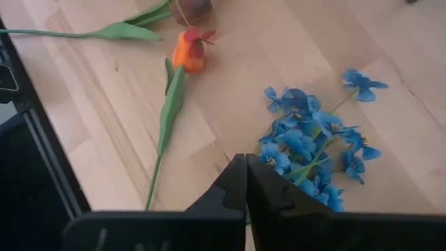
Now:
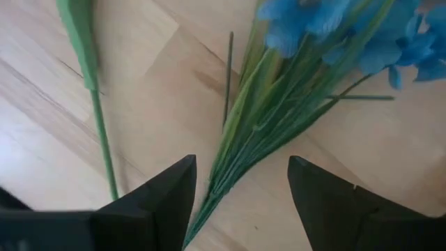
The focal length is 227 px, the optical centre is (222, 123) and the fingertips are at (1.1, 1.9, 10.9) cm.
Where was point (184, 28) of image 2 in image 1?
[217, 142]
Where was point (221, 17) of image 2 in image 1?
[237, 142]
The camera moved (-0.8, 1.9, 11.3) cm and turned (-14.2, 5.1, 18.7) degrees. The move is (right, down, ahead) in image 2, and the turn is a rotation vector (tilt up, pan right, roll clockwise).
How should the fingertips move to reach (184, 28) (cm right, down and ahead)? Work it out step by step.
In image 1: (217, 142)
Lens distortion: small
Corrected for the turn = (217, 142) rotated by (14.2, -5.1, -18.7) degrees = (194, 90)
Parallax in y = 90 − 28 = 62 px
Pixels from centre = 90 − 123 = -33 px
Depth = (focal length × move down − pixels from centre × move ahead) ÷ parallax = (227 × 1.9 − (-33) × 11.3) ÷ 62 = (431.3 − (-372.9)) ÷ 62 = 804.2 ÷ 62 = 13.0 cm
Right of the camera = (x − centre x) × depth ÷ focal length = (184 − 222) × 13.0 ÷ 227 = -2.2 cm
Down from the camera = (y − centre y) × depth ÷ focal length = (28 − 123) × 13.0 ÷ 227 = -5.4 cm
From the fingertips = (right, down, depth) − fingertips = (-2.2, -5.4, 13.0) − (1.1, 1.9, 10.9) = (-3.3, -7.3, 2.1) cm
Between the fingers? no
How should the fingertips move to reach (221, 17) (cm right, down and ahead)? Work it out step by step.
In image 1: (237, 142)
Lens distortion: small
Corrected for the turn = (237, 142) rotated by (14.2, -5.1, -18.7) degrees = (213, 84)
Parallax in y = 84 − 17 = 67 px
Pixels from centre = 84 − 123 = -39 px
Depth = (focal length × move down − pixels from centre × move ahead) ÷ parallax = (227 × 1.9 − (-39) × 11.3) ÷ 67 = (431.3 − (-440.7)) ÷ 67 = 872 ÷ 67 = 13.0 cm
Right of the camera = (x − centre x) × depth ÷ focal length = (221 − 222) × 13.0 ÷ 227 = -0.1 cm
Down from the camera = (y − centre y) × depth ÷ focal length = (17 − 123) × 13.0 ÷ 227 = -6.1 cm
From the fingertips = (right, down, depth) − fingertips = (-0.1, -6.1, 13.0) − (1.1, 1.9, 10.9) = (-1.2, -8.0, 2.1) cm
Between the fingers? no
